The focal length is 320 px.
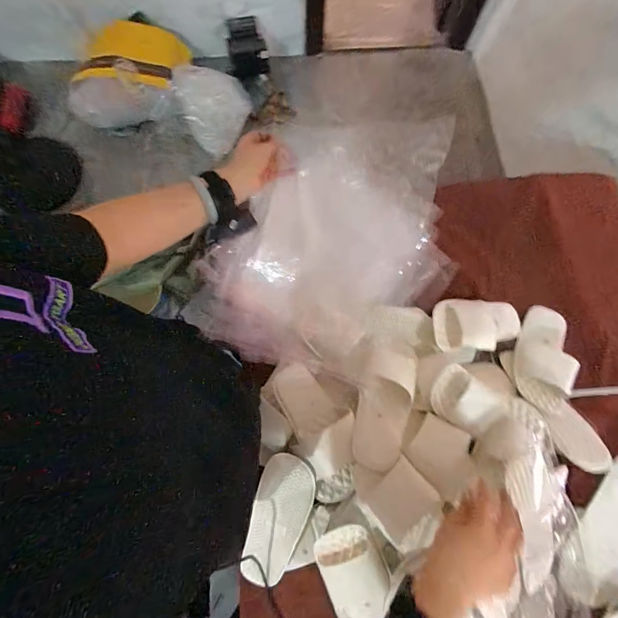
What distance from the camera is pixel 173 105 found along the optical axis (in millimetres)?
1463

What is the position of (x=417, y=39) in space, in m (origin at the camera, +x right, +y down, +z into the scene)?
(0.682, -1.693, 2.012)

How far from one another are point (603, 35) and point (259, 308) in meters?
1.773

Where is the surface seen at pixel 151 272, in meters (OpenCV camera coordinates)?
(-0.263, -0.060, 0.536)

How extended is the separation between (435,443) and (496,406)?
122 millimetres

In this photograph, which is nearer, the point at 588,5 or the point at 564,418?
the point at 564,418

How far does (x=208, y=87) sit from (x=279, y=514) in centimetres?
162.0

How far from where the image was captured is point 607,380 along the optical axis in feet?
2.252

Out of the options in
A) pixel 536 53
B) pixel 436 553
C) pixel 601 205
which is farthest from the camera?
pixel 536 53

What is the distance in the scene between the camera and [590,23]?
1.296m

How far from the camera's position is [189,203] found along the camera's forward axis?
451 millimetres

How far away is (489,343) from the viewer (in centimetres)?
63.2

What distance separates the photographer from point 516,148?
161.4 centimetres

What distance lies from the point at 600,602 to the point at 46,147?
2.649 metres

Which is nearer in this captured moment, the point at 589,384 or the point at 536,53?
the point at 589,384

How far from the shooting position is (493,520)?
1.282ft

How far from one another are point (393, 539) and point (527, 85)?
202.7cm

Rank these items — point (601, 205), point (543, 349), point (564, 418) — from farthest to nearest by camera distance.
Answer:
1. point (601, 205)
2. point (543, 349)
3. point (564, 418)

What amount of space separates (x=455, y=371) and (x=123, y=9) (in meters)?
2.235

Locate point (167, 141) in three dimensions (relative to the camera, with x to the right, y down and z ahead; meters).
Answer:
(-0.729, -0.860, 1.651)

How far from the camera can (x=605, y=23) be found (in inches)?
49.42

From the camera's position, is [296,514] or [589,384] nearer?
[296,514]

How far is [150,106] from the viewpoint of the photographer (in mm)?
1513
